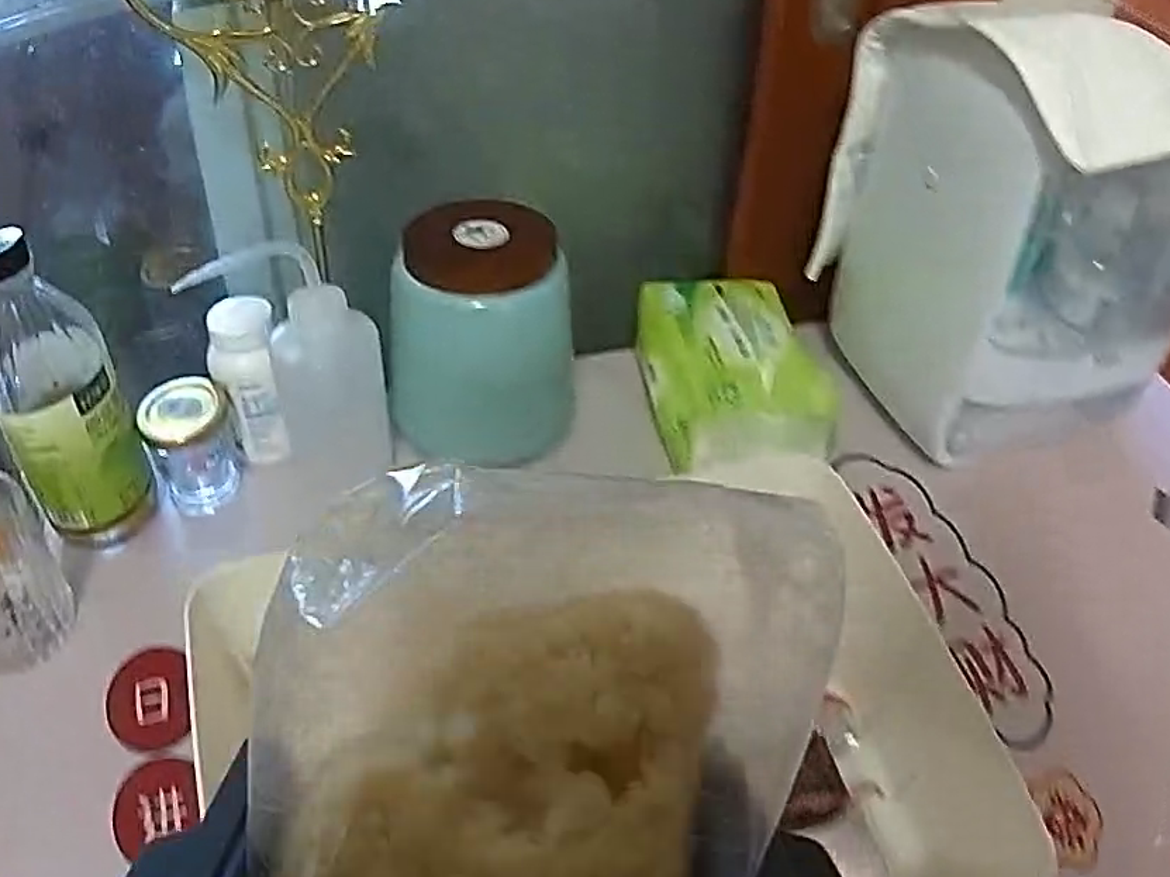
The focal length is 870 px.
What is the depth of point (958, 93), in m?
0.369
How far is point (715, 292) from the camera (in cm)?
52.6
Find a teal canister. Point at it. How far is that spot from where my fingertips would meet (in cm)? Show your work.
Where the fingertips would meet: at (468, 768), depth ~ 13.1 cm
Teal canister: at (479, 276), depth ~ 43.6 cm
Ahead = object depth - fingertip depth = 43.6 - 13.1 = 30.5 cm
Right of the fingertips ~ 0.5 cm
Down from the fingertips ~ -17.3 cm
Straight-line distance = sqrt(ahead**2 + right**2 + down**2) = sqrt(30.5**2 + 0.5**2 + (-17.3)**2) = 35.1 cm
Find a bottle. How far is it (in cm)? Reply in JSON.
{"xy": [41, 352], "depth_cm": 39.9}
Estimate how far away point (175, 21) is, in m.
0.378
